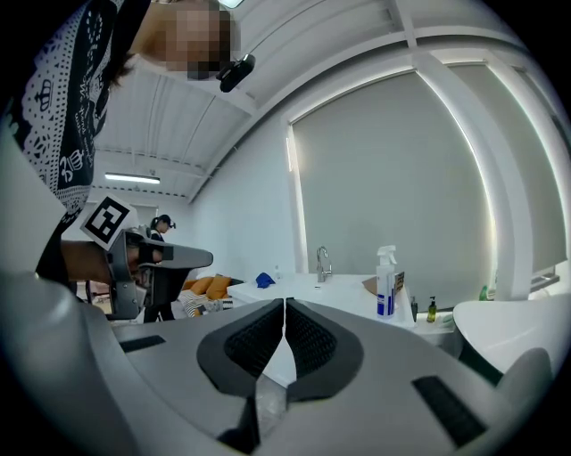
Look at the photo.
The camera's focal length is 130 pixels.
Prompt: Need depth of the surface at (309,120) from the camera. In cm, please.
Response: about 125.6 cm

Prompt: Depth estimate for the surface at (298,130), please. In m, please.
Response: about 1.353 m

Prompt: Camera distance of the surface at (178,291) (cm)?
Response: about 17.6 cm

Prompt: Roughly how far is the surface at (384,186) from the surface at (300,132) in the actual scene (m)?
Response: about 1.133 m

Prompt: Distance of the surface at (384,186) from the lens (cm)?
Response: about 83.6 cm

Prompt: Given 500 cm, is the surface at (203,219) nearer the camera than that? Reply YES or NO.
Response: YES

